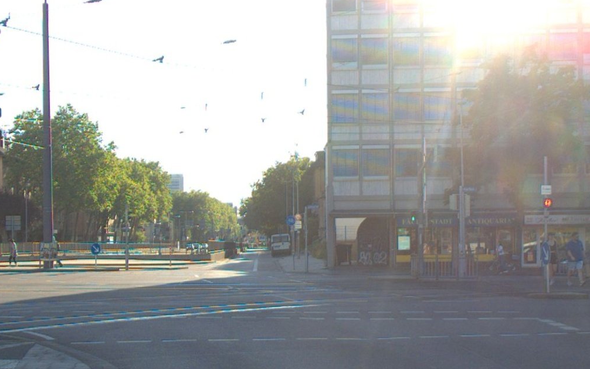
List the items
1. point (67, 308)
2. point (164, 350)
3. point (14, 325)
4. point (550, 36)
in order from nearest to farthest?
point (164, 350) → point (14, 325) → point (67, 308) → point (550, 36)

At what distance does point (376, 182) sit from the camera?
55.4 meters

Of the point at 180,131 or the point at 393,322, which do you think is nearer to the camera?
the point at 393,322

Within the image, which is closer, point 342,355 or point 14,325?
point 342,355

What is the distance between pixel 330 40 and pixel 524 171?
536 inches

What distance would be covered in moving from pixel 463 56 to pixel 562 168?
8.53 meters

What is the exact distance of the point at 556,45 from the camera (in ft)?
181

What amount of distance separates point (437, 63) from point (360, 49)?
14.9 feet

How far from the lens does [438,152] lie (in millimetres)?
45638

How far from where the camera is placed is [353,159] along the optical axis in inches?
2186

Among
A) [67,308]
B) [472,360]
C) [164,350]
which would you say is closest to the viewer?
[472,360]

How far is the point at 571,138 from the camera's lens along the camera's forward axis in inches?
1904

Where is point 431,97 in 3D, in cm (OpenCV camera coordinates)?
(792, -479, 5544)

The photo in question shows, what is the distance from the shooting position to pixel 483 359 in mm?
12542

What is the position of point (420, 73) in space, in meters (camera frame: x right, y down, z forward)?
(7.29, -6.14, 55.62)

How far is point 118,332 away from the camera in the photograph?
15680 mm

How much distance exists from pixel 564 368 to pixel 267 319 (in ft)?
25.3

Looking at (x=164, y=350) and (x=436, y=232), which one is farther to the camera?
(x=436, y=232)

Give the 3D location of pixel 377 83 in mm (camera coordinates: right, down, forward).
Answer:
(4846, -5638, 55755)

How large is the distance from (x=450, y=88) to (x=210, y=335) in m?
42.1

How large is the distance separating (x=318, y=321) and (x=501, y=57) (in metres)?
35.1

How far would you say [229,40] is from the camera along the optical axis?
19.0 metres

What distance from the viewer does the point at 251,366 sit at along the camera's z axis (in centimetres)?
1153
